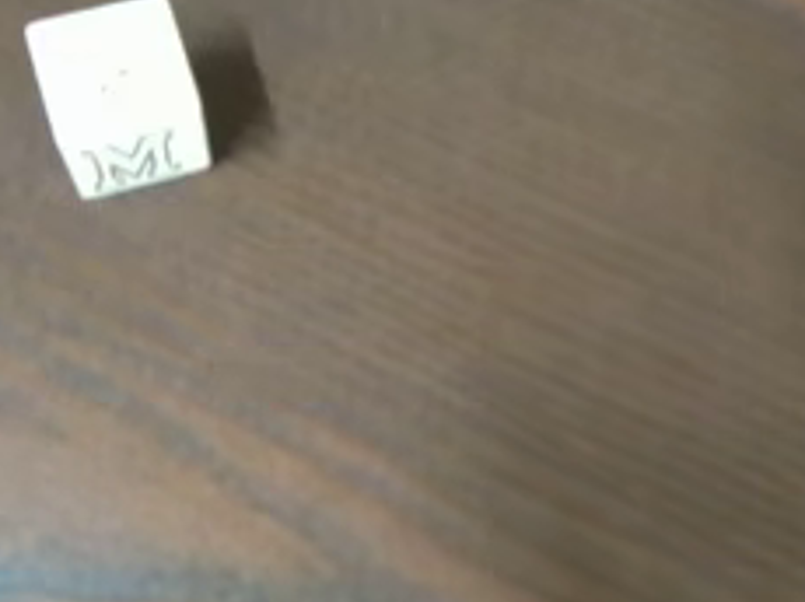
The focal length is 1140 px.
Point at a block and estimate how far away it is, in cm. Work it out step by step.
Position in the image: (110, 57)
Edge pixels: (98, 10), (142, 186)
Span in the image = sqrt((142 - 98)^2 + (186 - 10)^2) = 181 px
Real span: about 3.8 cm
Distance = focal length * real span / span in the image = 1140 * 3.8 / 181 = 23.9 cm
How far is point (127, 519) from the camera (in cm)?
24.1
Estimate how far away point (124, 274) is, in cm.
25.6
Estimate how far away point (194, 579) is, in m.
0.239
